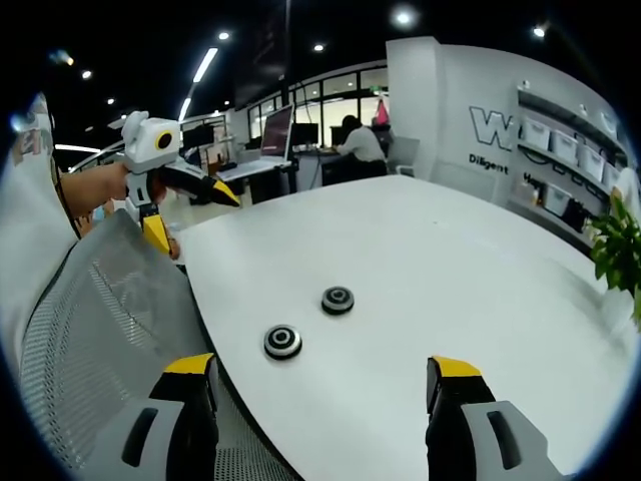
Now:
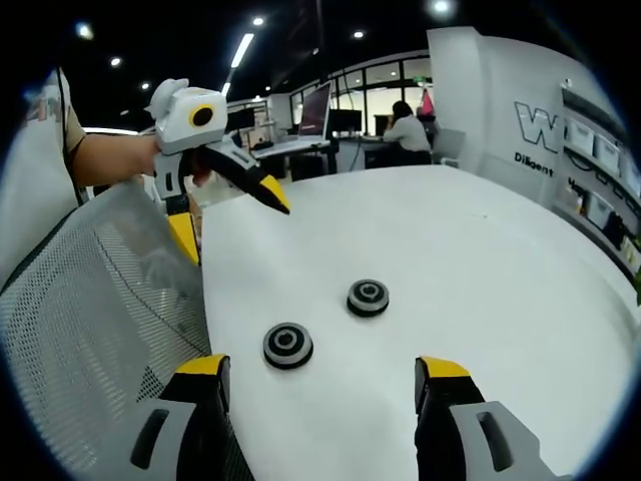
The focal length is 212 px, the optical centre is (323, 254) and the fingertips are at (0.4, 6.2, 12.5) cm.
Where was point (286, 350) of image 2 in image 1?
[282, 344]
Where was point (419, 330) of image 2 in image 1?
[389, 326]
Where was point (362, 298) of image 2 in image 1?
[333, 300]
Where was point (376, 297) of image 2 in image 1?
[343, 299]
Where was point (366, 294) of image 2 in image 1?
[335, 297]
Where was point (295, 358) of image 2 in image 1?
[289, 350]
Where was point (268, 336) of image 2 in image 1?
[268, 335]
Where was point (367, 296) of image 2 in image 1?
[336, 299]
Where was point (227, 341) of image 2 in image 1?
[229, 343]
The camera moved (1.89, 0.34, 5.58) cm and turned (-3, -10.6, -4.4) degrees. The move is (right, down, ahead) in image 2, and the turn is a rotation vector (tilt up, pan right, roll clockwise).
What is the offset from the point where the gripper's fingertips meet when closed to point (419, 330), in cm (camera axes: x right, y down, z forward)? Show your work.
Match in image 1: (389, 326)
Lens distortion: too large to triangulate
Depth ≈ 18.6 cm
Right of the camera ≈ 9.5 cm
Down from the camera ≈ 7.6 cm
Offset = (right, down, depth) − fingertips = (9.5, 7.6, 18.6) − (0.4, 6.2, 12.5) = (9.1, 1.4, 6.1) cm
Between the fingers? no
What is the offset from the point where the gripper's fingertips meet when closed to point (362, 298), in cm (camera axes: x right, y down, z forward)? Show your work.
Match in image 1: (333, 300)
Lens distortion: small
Without the rotation = (333, 300) rotated by (3, 10.6, 4.4) degrees = (370, 292)
Shift in x = 370 − 362 = 8 px, too small to triangulate
Depth ≈ 20.5 cm
Right of the camera ≈ 3.9 cm
Down from the camera ≈ 4.4 cm
Offset = (right, down, depth) − fingertips = (3.9, 4.4, 20.5) − (0.4, 6.2, 12.5) = (3.5, -1.8, 8.0) cm
Between the fingers? no
